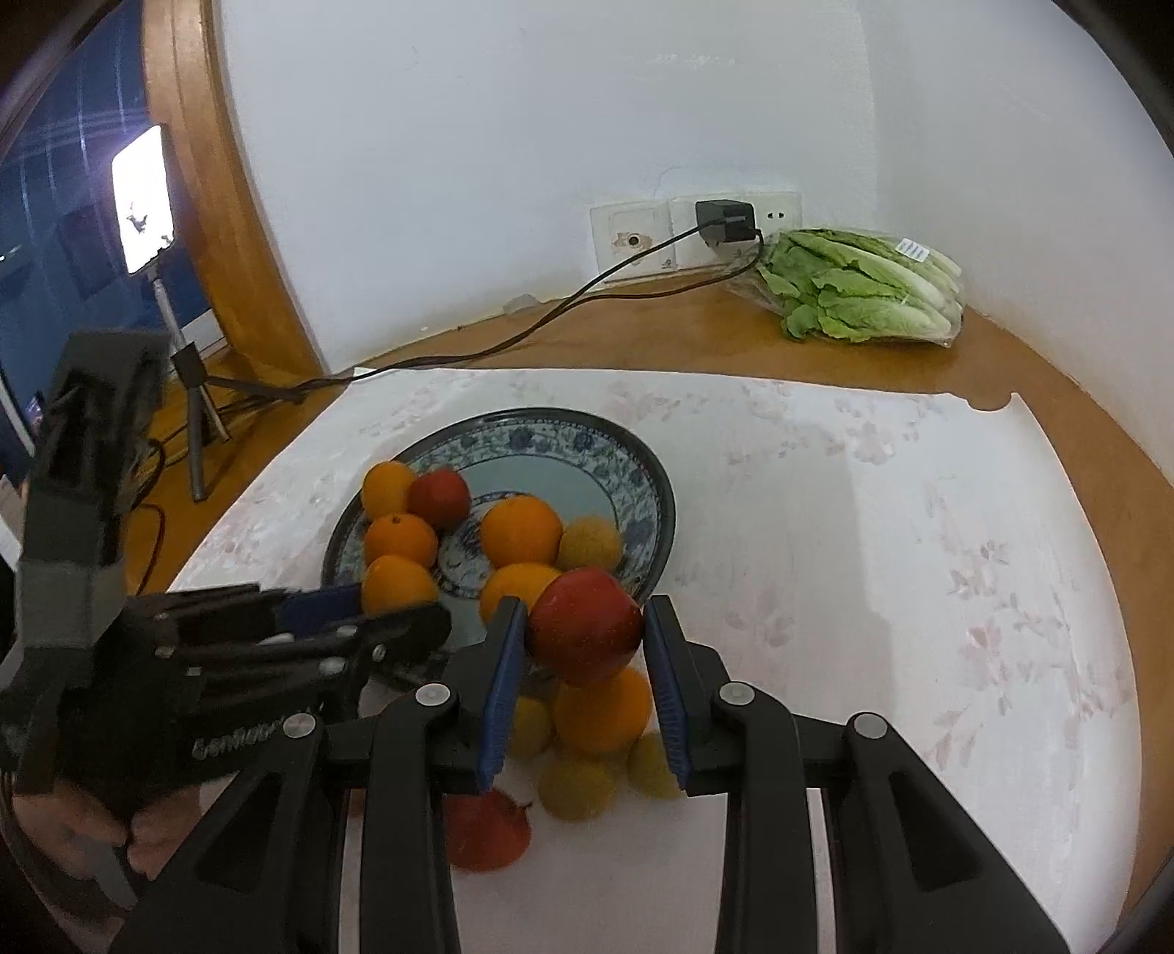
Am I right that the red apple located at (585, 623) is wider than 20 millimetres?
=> yes
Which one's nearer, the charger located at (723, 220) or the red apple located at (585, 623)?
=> the red apple
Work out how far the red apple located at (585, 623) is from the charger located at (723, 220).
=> 41.6 centimetres
